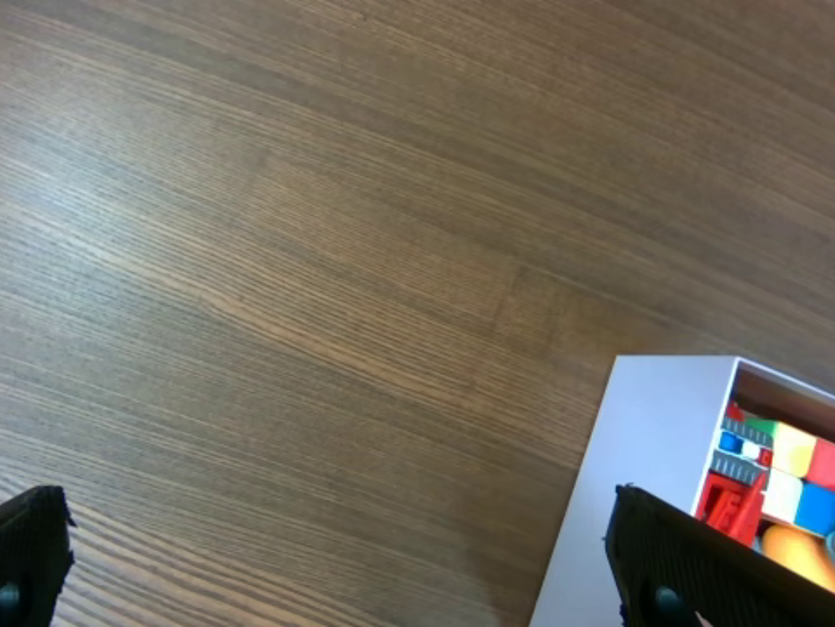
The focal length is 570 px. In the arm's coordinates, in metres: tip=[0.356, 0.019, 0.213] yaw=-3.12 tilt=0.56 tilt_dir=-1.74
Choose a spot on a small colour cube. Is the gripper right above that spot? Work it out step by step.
Small colour cube: at (818, 507)
Spot straight below the gripper: (289, 412)
Gap right in the picture: about 0.283 m
Gap up in the picture: about -0.046 m
Picture right, in the arm's axes = (cos(yaw), sin(yaw)) = (cos(-3.12), sin(-3.12)) = (-1.000, -0.022)
Picture up, in the arm's axes = (-sin(yaw), cos(yaw)) = (0.022, -1.000)
Move = gap right * picture right + gap up * picture up = 0.283 * (-1.000, -0.022) + (-0.046) * (0.022, -1.000) = (-0.284, 0.040) m
Goal = tip + move = (0.356, 0.019) + (-0.284, 0.040) = (0.072, 0.059) m
Distance to move = sqrt((-0.284)^2 + 0.040^2) = 0.287 m
Lined up (within 0.02 m)? 0.287 >= 0.02, so no
